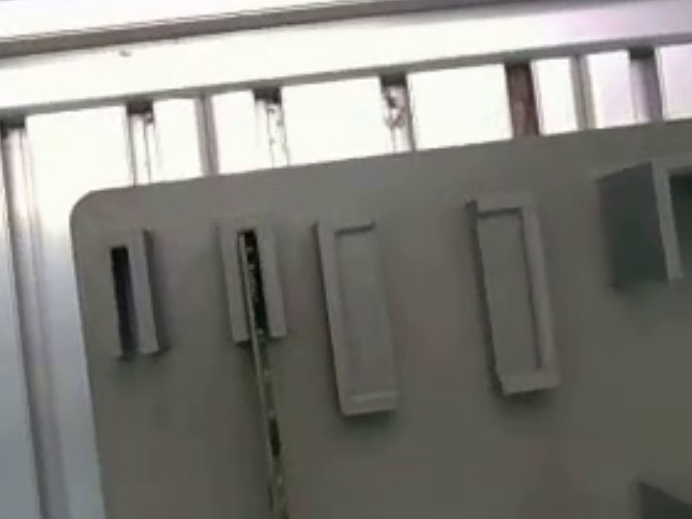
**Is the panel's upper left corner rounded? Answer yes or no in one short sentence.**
Yes, the panel's upper left corner is rounded.

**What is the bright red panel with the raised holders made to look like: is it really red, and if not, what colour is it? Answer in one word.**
Grey

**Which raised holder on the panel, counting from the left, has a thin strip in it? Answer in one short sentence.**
The thin strip is in the second holder from the left.

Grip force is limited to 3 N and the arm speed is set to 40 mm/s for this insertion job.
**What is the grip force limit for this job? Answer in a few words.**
3 N

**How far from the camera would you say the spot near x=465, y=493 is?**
29.9 cm

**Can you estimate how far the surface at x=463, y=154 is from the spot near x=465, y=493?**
10.3 cm

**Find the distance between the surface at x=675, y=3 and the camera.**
32.1 cm

